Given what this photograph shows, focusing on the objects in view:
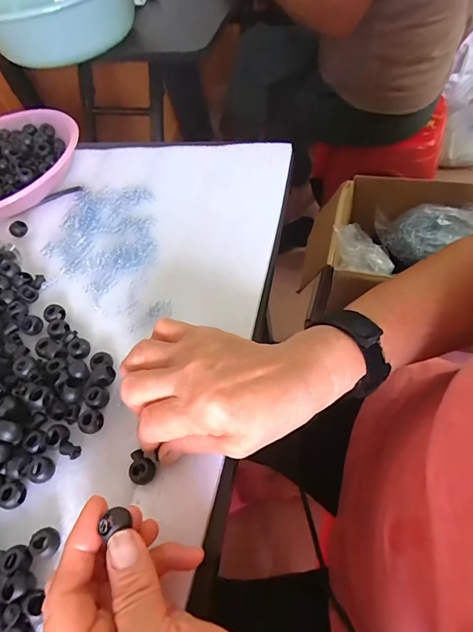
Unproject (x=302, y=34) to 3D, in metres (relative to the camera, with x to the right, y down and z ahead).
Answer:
(0.126, -0.534, 0.759)

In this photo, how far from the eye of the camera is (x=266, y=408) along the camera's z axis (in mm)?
240

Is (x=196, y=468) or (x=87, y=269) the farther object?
(x=87, y=269)

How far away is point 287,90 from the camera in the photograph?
1.03 meters

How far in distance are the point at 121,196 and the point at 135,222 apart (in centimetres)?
4.7

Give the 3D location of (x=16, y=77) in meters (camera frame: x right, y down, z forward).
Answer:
(-0.429, -0.465, 0.797)

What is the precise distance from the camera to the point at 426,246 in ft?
2.06

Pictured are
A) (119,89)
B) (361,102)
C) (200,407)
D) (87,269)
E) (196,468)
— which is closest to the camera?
(200,407)

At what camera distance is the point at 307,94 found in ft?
3.31

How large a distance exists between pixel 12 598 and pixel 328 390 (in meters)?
0.23

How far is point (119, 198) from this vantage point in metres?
0.44

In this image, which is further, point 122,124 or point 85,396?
point 122,124

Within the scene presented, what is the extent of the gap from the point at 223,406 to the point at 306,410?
6.1 centimetres

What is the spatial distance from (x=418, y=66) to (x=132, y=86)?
2.142 feet

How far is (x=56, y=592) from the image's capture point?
0.19 metres

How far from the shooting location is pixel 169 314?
35.1 cm

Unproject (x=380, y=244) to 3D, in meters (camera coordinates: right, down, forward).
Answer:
(0.244, -0.121, 0.668)

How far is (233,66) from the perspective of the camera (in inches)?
40.20

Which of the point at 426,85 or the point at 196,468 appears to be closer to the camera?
the point at 196,468

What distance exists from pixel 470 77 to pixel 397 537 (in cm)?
158.0

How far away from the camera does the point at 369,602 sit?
0.29 meters

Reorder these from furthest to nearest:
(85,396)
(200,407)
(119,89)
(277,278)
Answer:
(277,278) > (119,89) > (85,396) > (200,407)

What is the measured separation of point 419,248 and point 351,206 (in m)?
0.14
